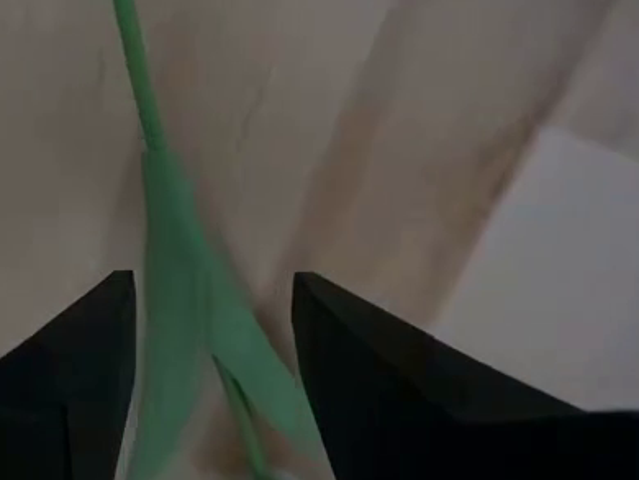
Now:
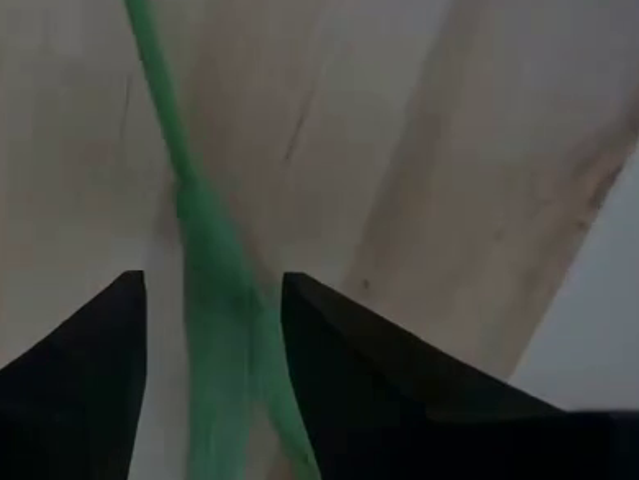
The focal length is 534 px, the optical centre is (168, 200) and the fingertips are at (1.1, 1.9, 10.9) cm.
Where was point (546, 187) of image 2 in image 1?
[458, 178]
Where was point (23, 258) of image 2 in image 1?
out of view
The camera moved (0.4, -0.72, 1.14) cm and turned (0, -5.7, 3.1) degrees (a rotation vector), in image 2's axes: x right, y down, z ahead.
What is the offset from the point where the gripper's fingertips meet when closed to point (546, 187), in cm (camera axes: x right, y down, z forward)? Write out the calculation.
Same point in image 1: (458, 178)
Lens distortion: small
Without the rotation = (458, 178) rotated by (0, 5.7, -3.1) degrees = (529, 159)
Parallax in y = 159 − 187 = -28 px
Pixels from centre = 159 − 200 = -41 px
Depth = (focal length × move down − pixels from centre × move ahead) / parallax = (534 × (-0.72) − (-41) × 1.14) / (-28) = (-384.48 − (-46.74)) / (-28) = -337.74 / (-28) = 12.1 cm
Right of the camera = (x − centre x) × depth / focal length = (546 − 168) × 12.1 / 534 = 8.6 cm
Down from the camera = (y − centre y) × depth / focal length = (187 − 200) × 12.1 / 534 = -0.3 cm
From the fingertips = (right, down, depth) − fingertips = (8.6, -0.3, 12.1) − (1.1, 1.9, 10.9) = (7.5, -2.2, 1.2) cm
Would the fingertips close on that exact spot? no
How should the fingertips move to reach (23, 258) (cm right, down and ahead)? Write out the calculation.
Same point in image 1: out of view, so can't triangulate
Depth ≈ 13.3 cm
Right of the camera = (x − centre x) × depth / focal length = (23 − 168) × 13.3 / 534 = -3.6 cm
Down from the camera = (y − centre y) × depth / focal length = (258 − 200) × 13.3 / 534 = 1.4 cm
From the fingertips = (right, down, depth) − fingertips = (-3.6, 1.4, 13.3) − (1.1, 1.9, 10.9) = (-4.7, -0.5, 2.4) cm
Would the fingertips close on that exact spot? no
